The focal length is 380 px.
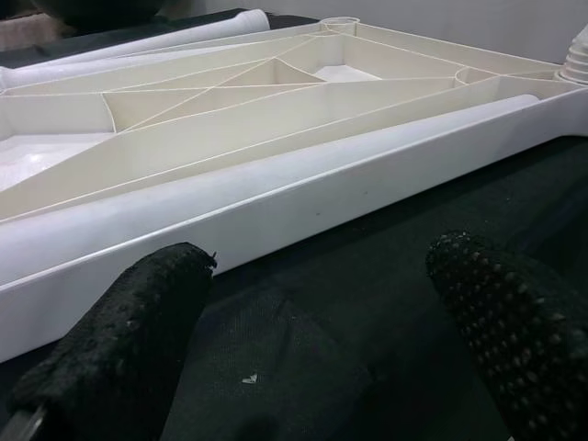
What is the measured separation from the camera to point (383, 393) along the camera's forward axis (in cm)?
13.8

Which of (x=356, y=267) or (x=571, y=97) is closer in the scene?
(x=356, y=267)

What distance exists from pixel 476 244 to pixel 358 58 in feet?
1.313

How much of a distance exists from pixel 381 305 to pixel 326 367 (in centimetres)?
4.0

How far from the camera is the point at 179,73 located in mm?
385

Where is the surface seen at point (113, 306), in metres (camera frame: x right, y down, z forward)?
(-0.032, 0.015, 0.064)

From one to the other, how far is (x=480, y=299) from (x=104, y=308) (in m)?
0.072

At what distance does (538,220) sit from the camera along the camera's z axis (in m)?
0.216

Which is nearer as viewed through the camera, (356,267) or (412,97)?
(356,267)

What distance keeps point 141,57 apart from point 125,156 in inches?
7.97

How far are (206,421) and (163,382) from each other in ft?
0.247

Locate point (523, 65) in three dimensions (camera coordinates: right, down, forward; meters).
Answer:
(0.188, -0.131, 0.315)

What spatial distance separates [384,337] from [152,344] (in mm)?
114

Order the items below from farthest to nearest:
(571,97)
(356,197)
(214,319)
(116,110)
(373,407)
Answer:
(116,110) > (571,97) > (356,197) > (214,319) > (373,407)

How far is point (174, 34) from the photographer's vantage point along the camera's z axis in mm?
470

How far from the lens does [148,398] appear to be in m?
0.065

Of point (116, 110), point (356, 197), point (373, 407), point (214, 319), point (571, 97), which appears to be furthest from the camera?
point (116, 110)

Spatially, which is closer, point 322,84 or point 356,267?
point 356,267

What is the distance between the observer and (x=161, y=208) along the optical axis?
0.536 ft

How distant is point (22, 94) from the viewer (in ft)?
1.092

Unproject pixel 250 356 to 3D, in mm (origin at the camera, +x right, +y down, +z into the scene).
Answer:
(-19, 55, 153)

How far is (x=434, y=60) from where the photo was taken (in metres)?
0.359

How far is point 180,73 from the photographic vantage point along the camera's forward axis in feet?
1.266
